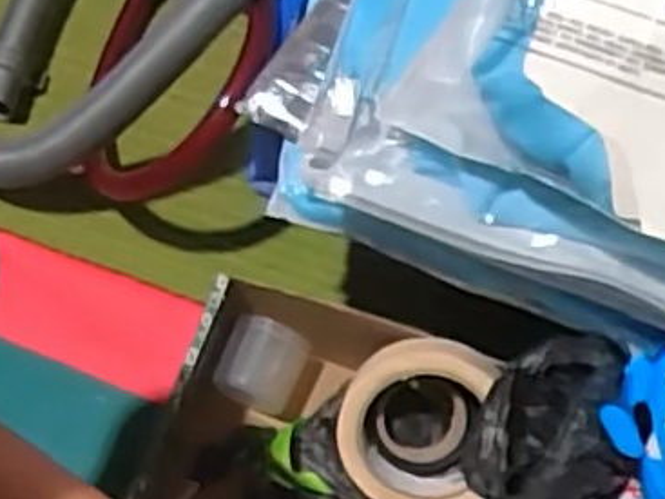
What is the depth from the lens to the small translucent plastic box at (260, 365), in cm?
71.6
